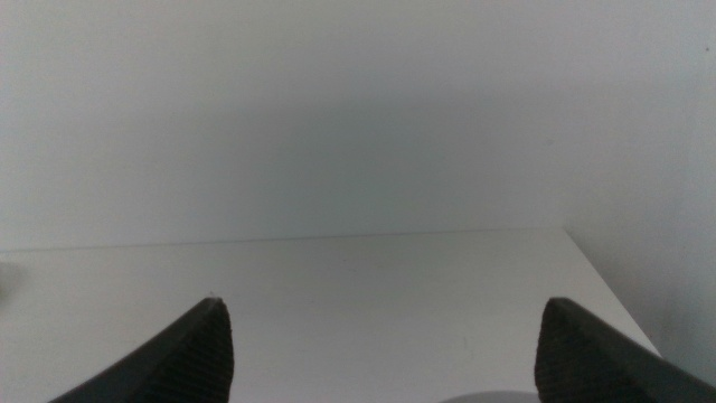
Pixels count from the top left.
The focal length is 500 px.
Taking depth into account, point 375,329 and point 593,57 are 39.5 centimetres apart.
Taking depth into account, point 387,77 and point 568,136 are 23.0 centimetres apart.
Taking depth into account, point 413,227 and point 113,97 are 40.3 centimetres apart.
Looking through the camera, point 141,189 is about 65.3 centimetres away.
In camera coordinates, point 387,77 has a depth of 59.2 centimetres.
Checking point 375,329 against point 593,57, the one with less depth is point 375,329.
